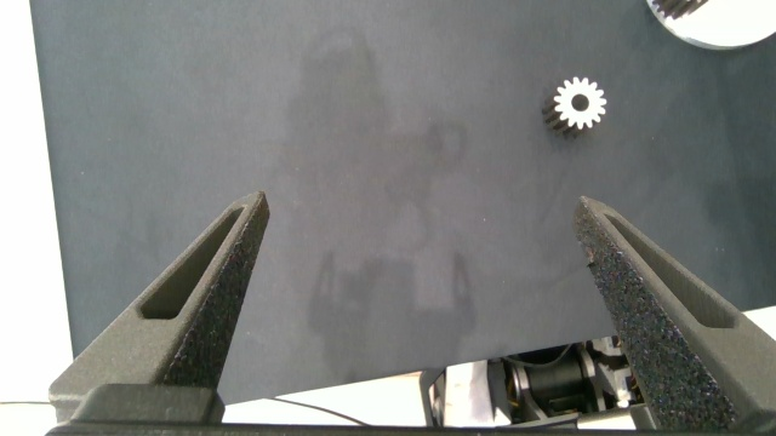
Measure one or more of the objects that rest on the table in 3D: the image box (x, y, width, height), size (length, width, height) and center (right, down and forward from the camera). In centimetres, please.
1. small metal gear: [542, 78, 64, 58]; [4.2, 4.0, 2.5]; [15.6, -9.2, 33.1] cm

